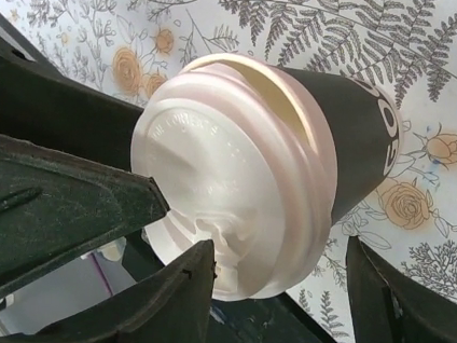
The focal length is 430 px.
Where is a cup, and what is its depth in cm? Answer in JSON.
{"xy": [260, 153], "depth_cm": 13.1}
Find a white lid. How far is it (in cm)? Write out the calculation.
Location: (232, 172)
Edge pixels: (146, 109), (303, 277)
Size in the image = √((303 − 146)² + (277 − 109)²) = 230 px
Real size ≈ 8.3 cm
Distance from the camera = focal length × real size / size in the image = 430 × 8.3 / 230 = 15.5 cm
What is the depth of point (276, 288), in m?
0.154
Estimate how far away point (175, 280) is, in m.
0.103
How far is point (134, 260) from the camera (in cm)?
42.5
